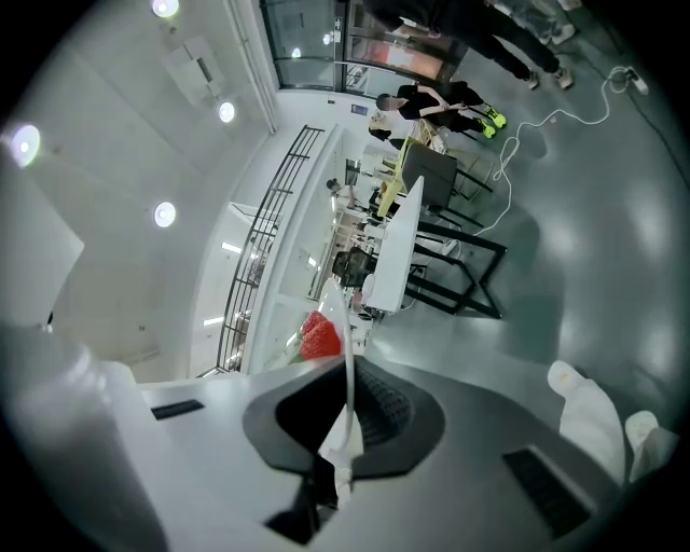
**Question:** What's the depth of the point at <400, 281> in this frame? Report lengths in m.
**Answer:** about 0.672 m

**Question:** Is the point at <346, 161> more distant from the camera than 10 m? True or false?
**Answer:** false

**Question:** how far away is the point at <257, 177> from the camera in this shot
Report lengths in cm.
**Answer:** about 431.5 cm

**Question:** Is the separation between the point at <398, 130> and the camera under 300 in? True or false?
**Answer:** true

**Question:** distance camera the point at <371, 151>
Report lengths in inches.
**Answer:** about 192.1 in

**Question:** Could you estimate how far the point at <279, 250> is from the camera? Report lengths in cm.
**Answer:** about 383.1 cm

